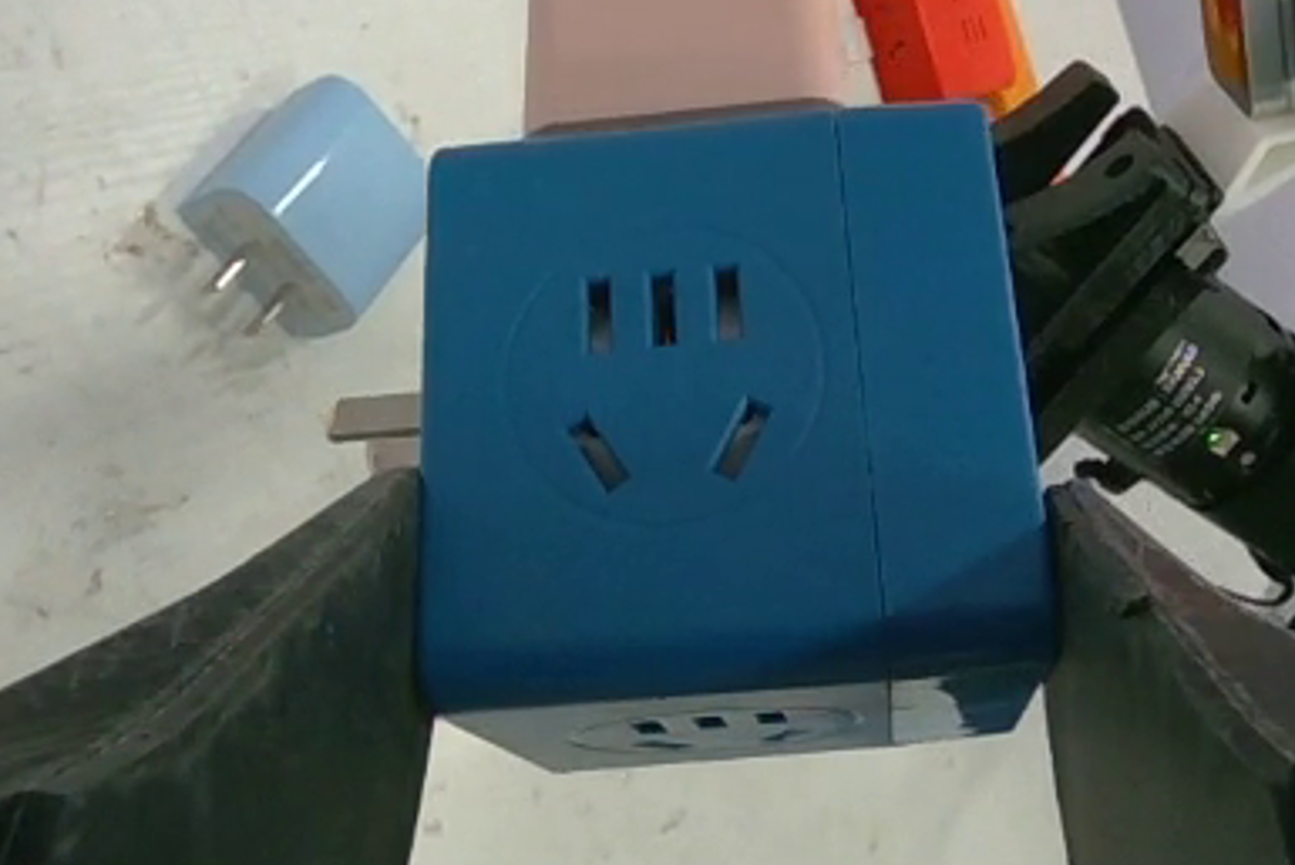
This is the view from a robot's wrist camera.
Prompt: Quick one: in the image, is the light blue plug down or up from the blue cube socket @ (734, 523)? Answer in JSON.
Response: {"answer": "up"}

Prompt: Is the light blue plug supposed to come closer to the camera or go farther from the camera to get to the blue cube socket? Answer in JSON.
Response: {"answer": "closer"}

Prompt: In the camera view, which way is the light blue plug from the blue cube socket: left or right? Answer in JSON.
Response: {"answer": "left"}

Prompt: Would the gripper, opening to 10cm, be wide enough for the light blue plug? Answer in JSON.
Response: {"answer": true}

